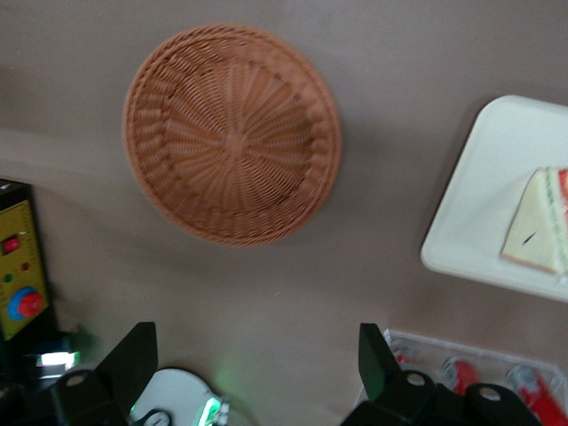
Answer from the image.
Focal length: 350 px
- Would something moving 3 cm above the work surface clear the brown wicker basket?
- No
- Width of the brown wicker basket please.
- ~28.9 cm
